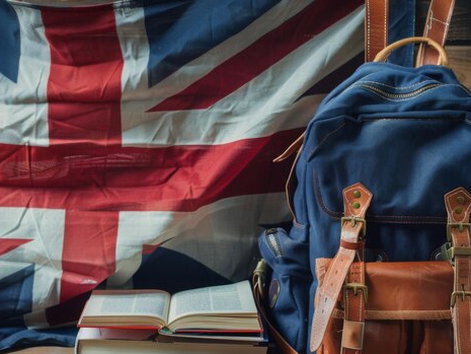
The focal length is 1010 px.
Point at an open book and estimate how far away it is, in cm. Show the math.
Position in the image: (175, 309)
Edge pixels: (84, 309), (256, 309)
Size in the image = 256 − 84 = 172 px
True size ≈ 22.1 cm
Distance from the camera = focal length × true size ÷ size in the image = 1010 × 22.1 ÷ 172 = 129.8 cm
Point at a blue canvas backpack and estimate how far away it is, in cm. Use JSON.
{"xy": [402, 211], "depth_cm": 121.8}
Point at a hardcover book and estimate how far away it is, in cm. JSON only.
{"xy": [164, 348], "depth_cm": 128.5}
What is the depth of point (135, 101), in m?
1.421
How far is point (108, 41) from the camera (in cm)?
140.9
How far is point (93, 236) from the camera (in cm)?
143.7
